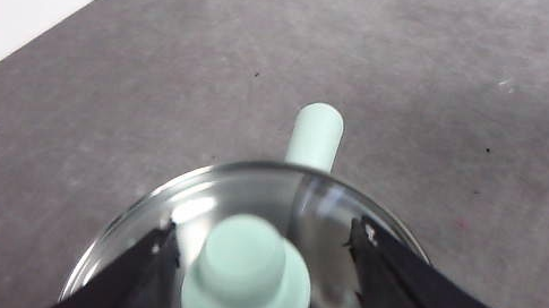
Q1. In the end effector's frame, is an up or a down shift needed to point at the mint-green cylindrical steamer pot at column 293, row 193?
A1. down

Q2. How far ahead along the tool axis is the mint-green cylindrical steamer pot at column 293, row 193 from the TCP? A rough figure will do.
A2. ~13 cm

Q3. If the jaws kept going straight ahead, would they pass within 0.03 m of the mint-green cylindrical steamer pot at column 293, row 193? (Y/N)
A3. N

